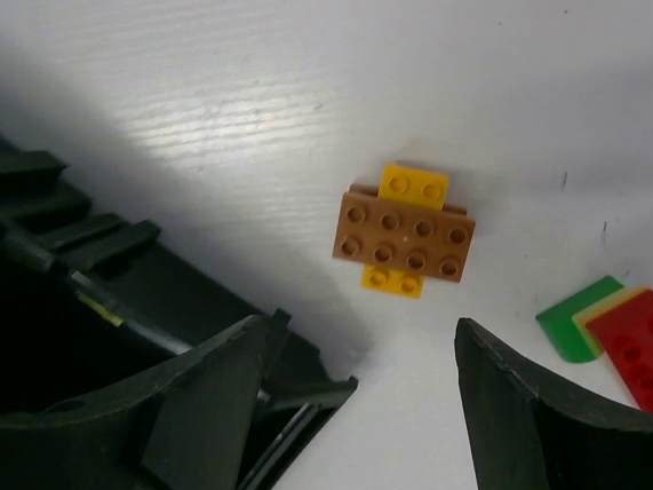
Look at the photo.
Prompt: Left or right: which direction should I push the green lego located at x=557, y=325 to widen its gap from the photo's centre line?
Response: Right

Prompt: To swap the green lego located at x=557, y=325 and the small yellow plastic brick located at x=409, y=186, which way should someone at the camera slide the green lego located at x=557, y=325, right or left?
Response: Left

